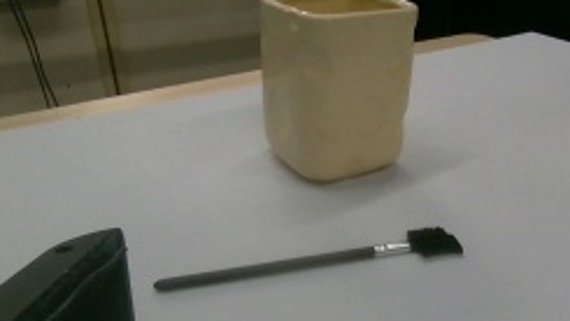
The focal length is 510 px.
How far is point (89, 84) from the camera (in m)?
1.425
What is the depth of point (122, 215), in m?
0.304
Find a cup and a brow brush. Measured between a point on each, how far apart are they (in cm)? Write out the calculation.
Cup: pixel (336, 29), depth ≈ 27.8 cm
Brow brush: pixel (426, 243), depth ≈ 28.1 cm
Offset across the image ≈ 12.8 cm
Depth offset = 28.1 - 27.8 = 0.3 cm
Distance = √(offset across the image² + depth offset²) = √(12.8² + 0.3²) = 12.8 cm
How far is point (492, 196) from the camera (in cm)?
33.1
